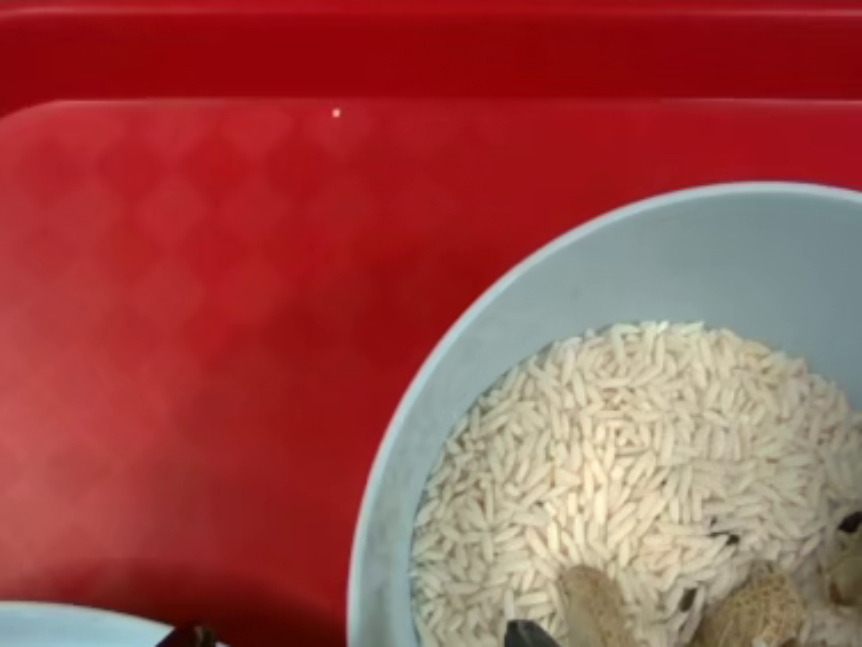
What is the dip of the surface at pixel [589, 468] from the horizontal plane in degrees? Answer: 6
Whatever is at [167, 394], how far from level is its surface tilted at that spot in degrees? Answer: 3
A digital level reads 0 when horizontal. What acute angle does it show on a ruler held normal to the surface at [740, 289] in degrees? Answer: 27
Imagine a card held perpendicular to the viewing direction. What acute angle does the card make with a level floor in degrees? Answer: 12
